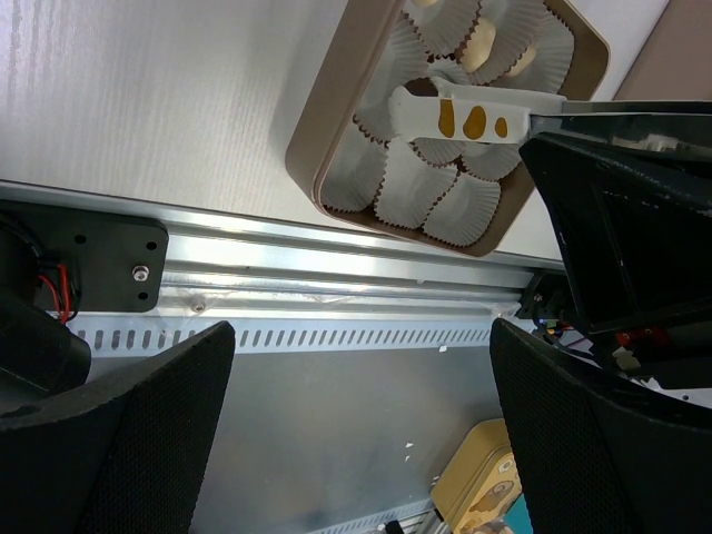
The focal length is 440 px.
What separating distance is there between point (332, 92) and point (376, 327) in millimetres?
247

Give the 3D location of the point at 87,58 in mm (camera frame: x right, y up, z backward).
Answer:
(-145, 112, -226)

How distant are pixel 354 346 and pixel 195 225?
210 mm

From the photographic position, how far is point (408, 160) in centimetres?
32.9

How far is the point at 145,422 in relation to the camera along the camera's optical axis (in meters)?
0.089

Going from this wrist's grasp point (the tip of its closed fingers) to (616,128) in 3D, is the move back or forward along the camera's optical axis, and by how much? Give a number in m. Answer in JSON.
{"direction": "forward", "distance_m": 0.020}

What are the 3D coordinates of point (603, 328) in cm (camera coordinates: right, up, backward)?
(9.0, -2.2, -16.1)

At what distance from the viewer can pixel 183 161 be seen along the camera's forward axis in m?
0.276

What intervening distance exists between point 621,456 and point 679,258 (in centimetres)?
9.7

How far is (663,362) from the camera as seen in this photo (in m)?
0.146

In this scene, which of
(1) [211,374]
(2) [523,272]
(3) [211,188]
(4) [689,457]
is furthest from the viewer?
(2) [523,272]

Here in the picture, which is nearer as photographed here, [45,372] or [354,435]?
[45,372]

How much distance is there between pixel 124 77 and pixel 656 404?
0.911 feet

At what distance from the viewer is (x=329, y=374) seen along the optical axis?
0.451 metres

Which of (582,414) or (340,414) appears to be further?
(340,414)

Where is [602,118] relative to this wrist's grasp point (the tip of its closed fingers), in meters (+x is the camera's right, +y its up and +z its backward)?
(0.098, 0.080, -0.024)

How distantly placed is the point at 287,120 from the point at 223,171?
0.055 m

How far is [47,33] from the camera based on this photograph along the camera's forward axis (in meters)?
0.214

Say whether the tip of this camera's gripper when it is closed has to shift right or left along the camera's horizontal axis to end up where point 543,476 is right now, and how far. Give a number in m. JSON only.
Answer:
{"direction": "right", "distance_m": 0.045}

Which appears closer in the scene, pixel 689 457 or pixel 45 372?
pixel 689 457

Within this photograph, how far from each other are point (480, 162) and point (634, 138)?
20.5 cm

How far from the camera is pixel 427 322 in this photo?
478mm

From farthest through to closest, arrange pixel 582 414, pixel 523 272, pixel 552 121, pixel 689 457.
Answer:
pixel 523 272
pixel 552 121
pixel 582 414
pixel 689 457

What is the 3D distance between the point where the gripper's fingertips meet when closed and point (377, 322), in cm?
29.4

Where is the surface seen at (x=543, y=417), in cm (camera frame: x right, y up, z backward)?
(4.3, -3.5, -10.3)

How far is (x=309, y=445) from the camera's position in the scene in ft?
1.657

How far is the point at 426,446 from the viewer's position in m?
0.644
